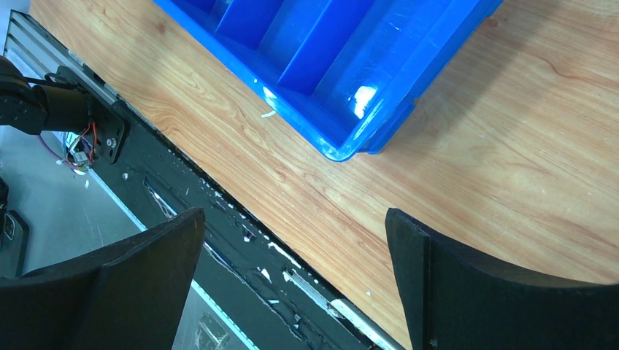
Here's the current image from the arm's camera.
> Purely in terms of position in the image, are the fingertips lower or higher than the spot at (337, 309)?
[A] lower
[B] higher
B
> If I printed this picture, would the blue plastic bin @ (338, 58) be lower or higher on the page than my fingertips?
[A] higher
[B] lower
A
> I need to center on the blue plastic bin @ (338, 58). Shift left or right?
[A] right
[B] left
A
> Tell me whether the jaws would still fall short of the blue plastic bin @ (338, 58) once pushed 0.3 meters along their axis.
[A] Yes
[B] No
B
